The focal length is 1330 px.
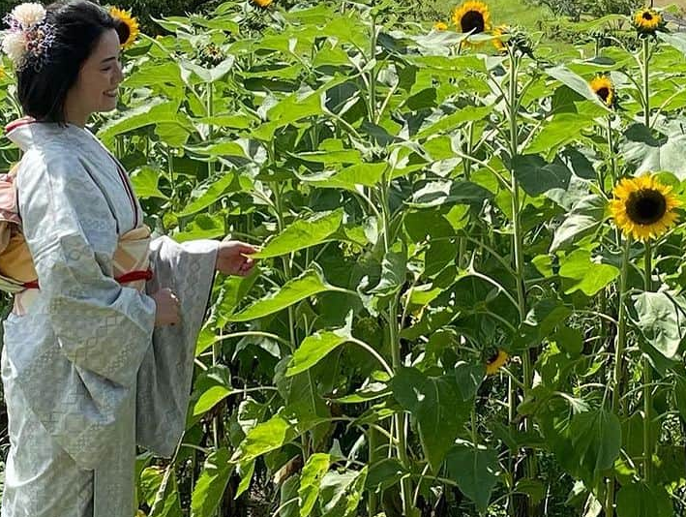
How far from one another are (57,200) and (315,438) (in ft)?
2.51

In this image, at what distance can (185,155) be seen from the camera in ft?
10.1

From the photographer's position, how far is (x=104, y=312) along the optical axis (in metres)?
2.23

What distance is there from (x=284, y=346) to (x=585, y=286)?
2.46ft

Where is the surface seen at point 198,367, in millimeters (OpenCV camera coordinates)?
(-313, 237, 2918)

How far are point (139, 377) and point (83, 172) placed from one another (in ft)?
1.42

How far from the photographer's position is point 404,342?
2.82 metres

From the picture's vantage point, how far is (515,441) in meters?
2.32

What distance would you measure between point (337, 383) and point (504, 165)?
673 mm

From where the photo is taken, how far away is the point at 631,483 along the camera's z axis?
2.26 metres

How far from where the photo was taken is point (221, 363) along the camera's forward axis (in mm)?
2847

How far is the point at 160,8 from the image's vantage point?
18136 mm

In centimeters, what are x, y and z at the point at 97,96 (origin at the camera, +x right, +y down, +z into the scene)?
(-43, -28, 235)

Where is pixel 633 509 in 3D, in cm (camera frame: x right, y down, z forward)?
(49, 42, 224)

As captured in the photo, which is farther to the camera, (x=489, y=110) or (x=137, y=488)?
(x=137, y=488)

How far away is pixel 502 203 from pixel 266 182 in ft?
1.49

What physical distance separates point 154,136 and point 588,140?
109 centimetres

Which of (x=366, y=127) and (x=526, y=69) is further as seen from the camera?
(x=526, y=69)

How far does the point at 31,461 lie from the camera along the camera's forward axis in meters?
2.41

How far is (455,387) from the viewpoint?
2.23m

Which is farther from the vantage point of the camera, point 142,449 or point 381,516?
point 142,449
